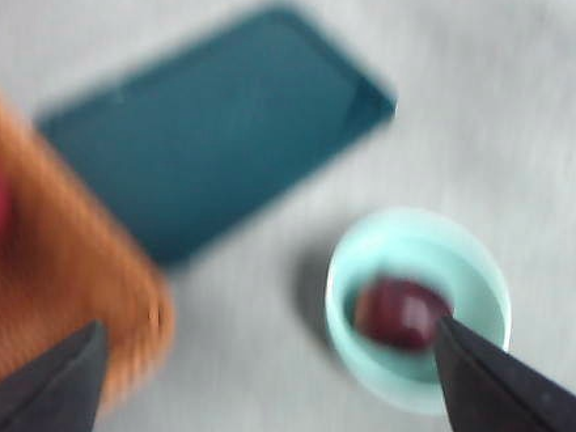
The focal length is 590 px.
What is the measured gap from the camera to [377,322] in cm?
38.1

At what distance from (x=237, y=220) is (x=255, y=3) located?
22.5cm

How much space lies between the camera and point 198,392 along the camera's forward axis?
0.380 meters

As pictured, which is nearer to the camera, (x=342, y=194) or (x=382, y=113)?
(x=342, y=194)

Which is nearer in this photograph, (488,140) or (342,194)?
(342,194)

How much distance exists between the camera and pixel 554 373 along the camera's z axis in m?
0.440

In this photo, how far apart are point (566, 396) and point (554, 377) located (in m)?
0.388

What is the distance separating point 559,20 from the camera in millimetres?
619

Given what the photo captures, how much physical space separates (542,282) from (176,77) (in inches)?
13.10

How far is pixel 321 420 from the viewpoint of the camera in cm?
39.0

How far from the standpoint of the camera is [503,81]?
56.2 cm

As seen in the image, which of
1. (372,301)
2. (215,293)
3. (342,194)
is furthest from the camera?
(342,194)

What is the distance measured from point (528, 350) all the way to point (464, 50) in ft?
0.937

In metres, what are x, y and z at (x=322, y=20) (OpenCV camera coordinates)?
(0.032, -0.182, 0.548)

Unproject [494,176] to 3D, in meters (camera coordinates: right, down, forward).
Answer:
(0.175, -0.034, 0.509)

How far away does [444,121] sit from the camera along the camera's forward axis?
1.722ft

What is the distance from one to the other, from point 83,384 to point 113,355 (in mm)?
236

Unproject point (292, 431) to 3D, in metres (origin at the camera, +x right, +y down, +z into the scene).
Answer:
(0.003, 0.136, 0.383)

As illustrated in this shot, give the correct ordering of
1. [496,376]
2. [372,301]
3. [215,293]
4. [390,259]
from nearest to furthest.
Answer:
[496,376]
[372,301]
[215,293]
[390,259]

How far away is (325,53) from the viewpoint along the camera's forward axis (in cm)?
52.6

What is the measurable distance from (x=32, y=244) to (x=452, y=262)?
28.4 cm

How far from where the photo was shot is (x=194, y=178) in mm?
442

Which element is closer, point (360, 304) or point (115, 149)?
point (360, 304)
